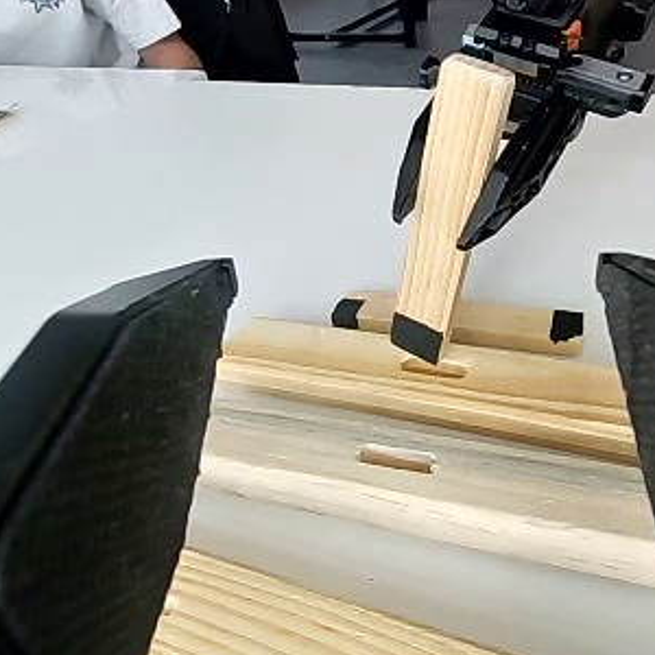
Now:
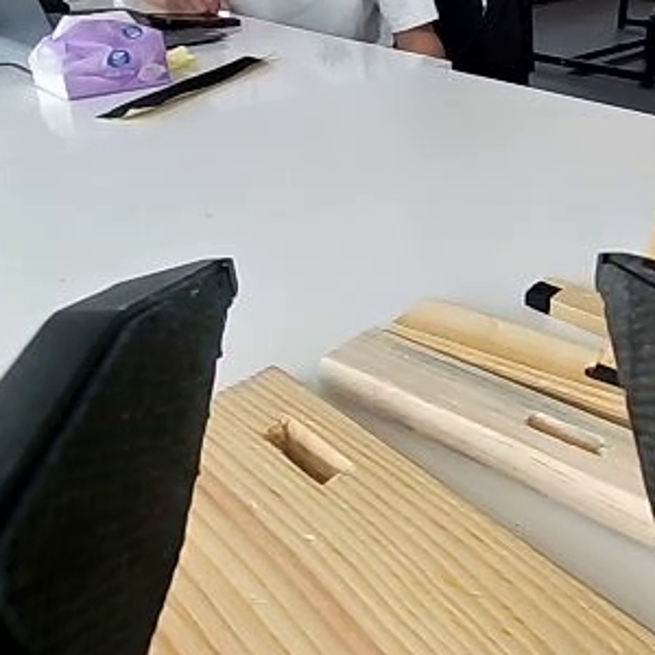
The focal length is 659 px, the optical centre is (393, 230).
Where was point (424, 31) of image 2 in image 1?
[171, 42]
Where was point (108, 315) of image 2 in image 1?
on the gripper
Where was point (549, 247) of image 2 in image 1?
[348, 249]
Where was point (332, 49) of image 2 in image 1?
[70, 80]
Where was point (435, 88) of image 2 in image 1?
[196, 102]
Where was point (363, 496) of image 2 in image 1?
[197, 633]
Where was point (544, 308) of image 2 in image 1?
[352, 325]
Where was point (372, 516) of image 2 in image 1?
[208, 653]
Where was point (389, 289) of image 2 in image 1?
hidden
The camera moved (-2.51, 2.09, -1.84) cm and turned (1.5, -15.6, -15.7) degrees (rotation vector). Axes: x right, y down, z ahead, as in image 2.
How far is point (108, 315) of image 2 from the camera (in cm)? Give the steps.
Match in image 1: it moves with the camera, so can't triangulate
Estimated depth ≈ 7.0 cm
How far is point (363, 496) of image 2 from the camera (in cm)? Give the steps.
Match in image 1: (197, 633)
Lens distortion: small
With the camera's turn undone = (197, 633) rotated by (-1.5, 15.6, 15.7) degrees = (281, 589)
Shift in y = 589 − 496 = 93 px
Pixels from centre = 589 − 230 = 359 px
Depth = (focal length × move down − pixels from centre × move ahead) / shift = (659 × 2.09 − 359 × (-1.84)) / 93 = (1377.31 − (-660.56)) / 93 = 2037.87 / 93 = 21.9 cm
